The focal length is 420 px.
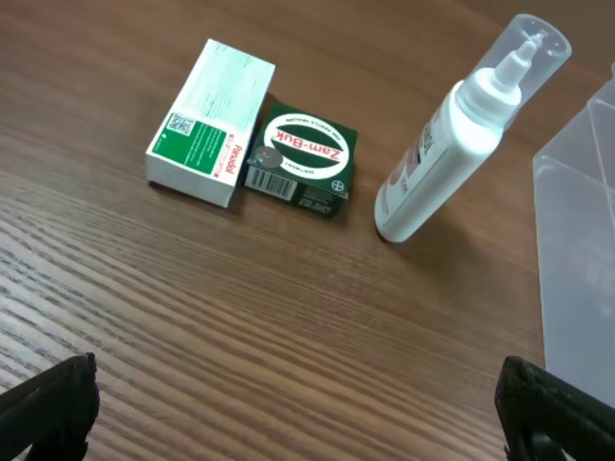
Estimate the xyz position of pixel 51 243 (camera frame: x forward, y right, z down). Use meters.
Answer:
(0.206, -0.129, 0.007)

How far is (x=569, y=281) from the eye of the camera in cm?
27.7

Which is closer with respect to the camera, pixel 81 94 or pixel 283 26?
pixel 81 94

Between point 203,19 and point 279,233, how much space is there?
0.21 metres

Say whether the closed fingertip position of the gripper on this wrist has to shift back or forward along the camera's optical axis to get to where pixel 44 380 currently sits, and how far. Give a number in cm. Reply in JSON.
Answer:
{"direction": "back", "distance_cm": 1.8}

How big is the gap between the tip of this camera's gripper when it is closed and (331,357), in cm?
13.2

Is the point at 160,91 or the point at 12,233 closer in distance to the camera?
the point at 12,233

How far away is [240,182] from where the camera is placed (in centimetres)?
25.7

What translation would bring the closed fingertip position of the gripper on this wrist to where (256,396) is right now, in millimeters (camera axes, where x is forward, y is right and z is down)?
(104, -22, 46)

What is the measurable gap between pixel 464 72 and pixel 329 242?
0.28 meters

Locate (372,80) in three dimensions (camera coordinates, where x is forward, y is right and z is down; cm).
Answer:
(37.3, 5.8, -13.5)

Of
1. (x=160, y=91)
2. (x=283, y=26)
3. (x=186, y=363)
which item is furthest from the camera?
(x=283, y=26)

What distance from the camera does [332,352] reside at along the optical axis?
8.81 inches

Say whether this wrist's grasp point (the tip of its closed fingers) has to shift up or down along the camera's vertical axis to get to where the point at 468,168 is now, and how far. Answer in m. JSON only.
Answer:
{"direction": "up", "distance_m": 0.065}

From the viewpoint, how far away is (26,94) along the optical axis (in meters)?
0.25

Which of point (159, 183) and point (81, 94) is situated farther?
point (81, 94)

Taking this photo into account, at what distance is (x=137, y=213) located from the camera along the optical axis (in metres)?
0.23

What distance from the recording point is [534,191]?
0.35m

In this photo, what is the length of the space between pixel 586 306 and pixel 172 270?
0.24 m

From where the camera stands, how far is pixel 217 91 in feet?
0.86

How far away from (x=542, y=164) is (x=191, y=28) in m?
0.31

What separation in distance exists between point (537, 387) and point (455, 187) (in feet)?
0.52

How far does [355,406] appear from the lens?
212 mm

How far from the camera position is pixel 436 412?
0.22 meters

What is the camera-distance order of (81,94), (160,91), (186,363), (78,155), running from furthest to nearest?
(160,91) → (81,94) → (78,155) → (186,363)

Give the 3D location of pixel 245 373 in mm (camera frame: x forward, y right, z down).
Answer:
(204, -31, 70)

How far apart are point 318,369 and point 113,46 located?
262mm
